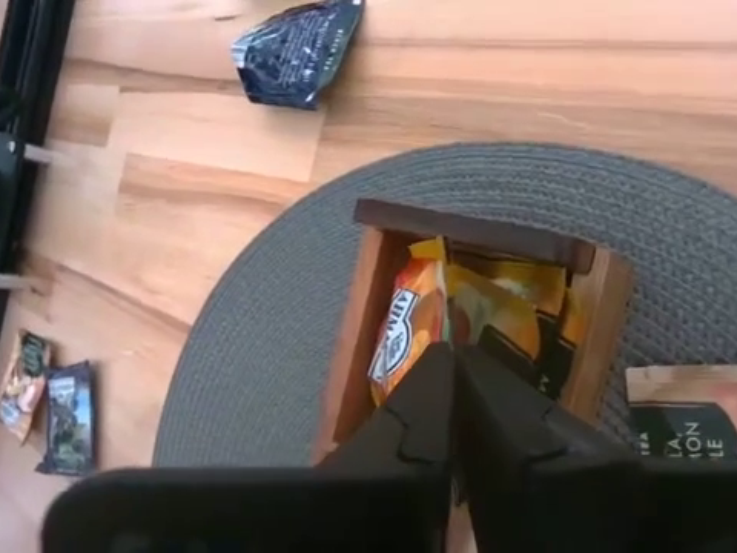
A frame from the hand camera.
1. Am I right that the spot at <631, 395> is closer to the camera than the orange sachet seen at <410, 332>, or not? True or false?
false
2. Am I right that the spot at <699, 334> is closer to the camera than the spot at <453, 389>, or not? True or false?
false
3. Am I right that the spot at <479, 298> is closer to the camera than the spot at <218, 324>, or not? True or false?
true
4. Am I right that the spot at <711, 390> is closer to the camera than the spot at <215, 194>, or not? True or false?
true
5. how far is it the orange sachet seen at <410, 332> to the spot at <453, 389>
Use cm. No need to be exact. Don't use digits.
five centimetres
